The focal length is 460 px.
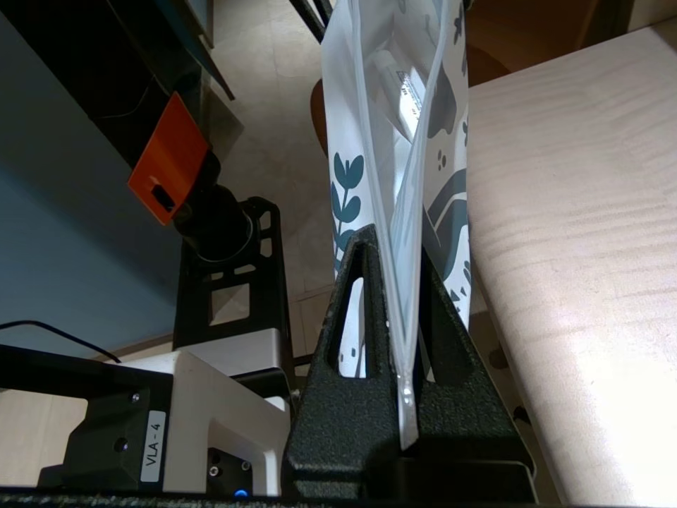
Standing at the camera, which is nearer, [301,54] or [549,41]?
[549,41]

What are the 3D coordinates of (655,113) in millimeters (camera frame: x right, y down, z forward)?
(248, -110, 347)

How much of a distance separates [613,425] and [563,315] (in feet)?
0.23

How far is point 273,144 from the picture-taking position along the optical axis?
1772 mm

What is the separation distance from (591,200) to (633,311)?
0.292 ft

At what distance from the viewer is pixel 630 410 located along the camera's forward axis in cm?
25.1

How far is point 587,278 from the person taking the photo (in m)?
0.30

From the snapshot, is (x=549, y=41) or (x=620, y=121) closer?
(x=620, y=121)

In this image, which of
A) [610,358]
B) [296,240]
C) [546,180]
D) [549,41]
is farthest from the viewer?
[296,240]

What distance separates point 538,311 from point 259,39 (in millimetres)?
2328

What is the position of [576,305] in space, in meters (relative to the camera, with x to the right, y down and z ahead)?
(0.154, 0.033, 0.291)

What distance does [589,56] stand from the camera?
39.8 cm

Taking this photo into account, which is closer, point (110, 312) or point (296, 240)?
point (110, 312)

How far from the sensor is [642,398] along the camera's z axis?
0.827 ft

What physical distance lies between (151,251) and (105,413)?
86.0 cm

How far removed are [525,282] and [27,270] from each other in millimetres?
1080

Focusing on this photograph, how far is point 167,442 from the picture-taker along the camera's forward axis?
275 millimetres

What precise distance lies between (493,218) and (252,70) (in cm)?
203.0

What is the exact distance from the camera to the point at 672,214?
0.991ft

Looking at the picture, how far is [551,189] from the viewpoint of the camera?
1.118 ft

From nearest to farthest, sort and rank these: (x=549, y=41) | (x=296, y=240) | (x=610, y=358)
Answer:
(x=610, y=358), (x=549, y=41), (x=296, y=240)

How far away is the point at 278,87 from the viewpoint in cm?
197.0

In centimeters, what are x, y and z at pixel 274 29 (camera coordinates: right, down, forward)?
(-32.1, -113.0, 227.5)
